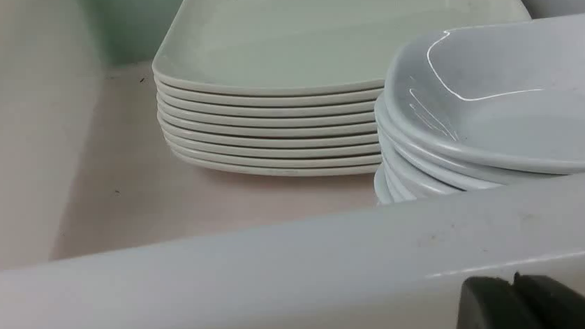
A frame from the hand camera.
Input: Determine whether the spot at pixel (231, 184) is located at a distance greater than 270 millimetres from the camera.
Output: Yes
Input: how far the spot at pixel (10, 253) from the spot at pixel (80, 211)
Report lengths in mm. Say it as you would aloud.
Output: Seventy-four millimetres
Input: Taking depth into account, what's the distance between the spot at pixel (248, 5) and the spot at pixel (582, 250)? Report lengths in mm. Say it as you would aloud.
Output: Three hundred sixty-eight millimetres
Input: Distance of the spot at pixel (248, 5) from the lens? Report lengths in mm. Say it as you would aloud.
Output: Four hundred sixty-eight millimetres
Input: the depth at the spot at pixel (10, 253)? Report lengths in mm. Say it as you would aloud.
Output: Three hundred forty millimetres
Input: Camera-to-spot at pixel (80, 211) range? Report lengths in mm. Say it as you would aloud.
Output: Four hundred eleven millimetres
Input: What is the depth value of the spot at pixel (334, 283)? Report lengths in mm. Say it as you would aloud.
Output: One hundred forty millimetres
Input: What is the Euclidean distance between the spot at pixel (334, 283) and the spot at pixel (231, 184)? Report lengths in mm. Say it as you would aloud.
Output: Two hundred eighty-one millimetres
